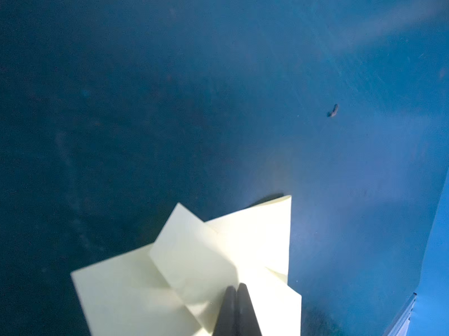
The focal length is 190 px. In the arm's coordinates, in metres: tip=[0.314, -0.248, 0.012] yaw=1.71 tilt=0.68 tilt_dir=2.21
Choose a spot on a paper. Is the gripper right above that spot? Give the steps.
Paper: pixel (153, 291)
Going straight down, the gripper lands at: (235, 285)
Gap right in the image ≈ -0.038 m
Gap up in the image ≈ 0.013 m (measured parallel to the ground, though from here the point appears below the landing spot)
Image right, in the arm's axes = (cos(yaw), sin(yaw)) = (cos(1.71), sin(1.71)) = (-0.139, 0.990)
Image up, in the arm's axes = (-sin(yaw), cos(yaw)) = (-0.990, -0.139)
Move = gap right × image right + gap up × image up = -0.038 × (-0.139, 0.990) + 0.013 × (-0.990, -0.139) = (-0.008, -0.039) m
New position = tip + move = (0.314, -0.248) + (-0.008, -0.039) = (0.306, -0.287) m
Length of the move = √((-0.008)² + (-0.039)²) = 0.040 m
Lined up (within 0.02 m)? 0.040 ≥ 0.02, so no
